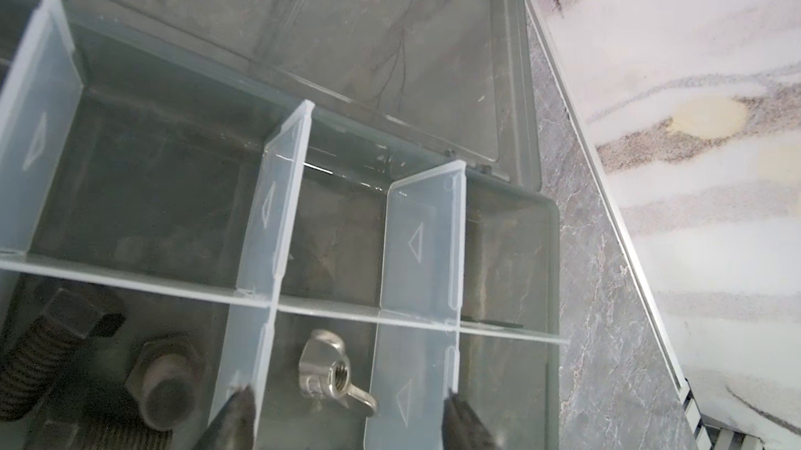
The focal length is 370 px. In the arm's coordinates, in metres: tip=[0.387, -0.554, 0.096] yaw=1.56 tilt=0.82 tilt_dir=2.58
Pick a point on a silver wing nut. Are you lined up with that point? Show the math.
Silver wing nut: pixel (325, 369)
Where the gripper would land if lowered vertically: (260, 361)
Error right in the image ≈ 0.026 m
Error up in the image ≈ -0.004 m
Image right, in the arm's axes = (cos(yaw), sin(yaw)) = (cos(1.56), sin(1.56)) = (0.011, 1.000)
Image up, in the arm's axes = (-sin(yaw), cos(yaw)) = (-1.000, 0.011)
Move = error right × image right + error up × image up = 0.026 × (0.011, 1.000) + (-0.004) × (-1.000, 0.011) = (0.004, 0.026) m
New position = tip + move = (0.387, -0.554) + (0.004, 0.026) = (0.391, -0.528) m
Length of the move = √(0.004² + 0.026²) = 0.026 m
Lined up (within 0.02 m)? 0.026 ≥ 0.02, so no
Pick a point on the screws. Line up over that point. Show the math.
Screws: pixel (46, 358)
Where the gripper would land if lowered vertically: (260, 361)
Error right in the image ≈ -0.070 m
Error up in the image ≈ 0.009 m
Image right, in the arm's axes = (cos(yaw), sin(yaw)) = (cos(1.56), sin(1.56)) = (0.011, 1.000)
Image up, in the arm's axes = (-sin(yaw), cos(yaw)) = (-1.000, 0.011)
Move = error right × image right + error up × image up = -0.070 × (0.011, 1.000) + 0.009 × (-1.000, 0.011) = (-0.010, -0.070) m
New position = tip + move = (0.387, -0.554) + (-0.010, -0.070) = (0.377, -0.624) m
Length of the move = √((-0.010)² + (-0.070)²) = 0.071 m
Lined up already (within 0.02 m)? 0.071 ≥ 0.02, so no
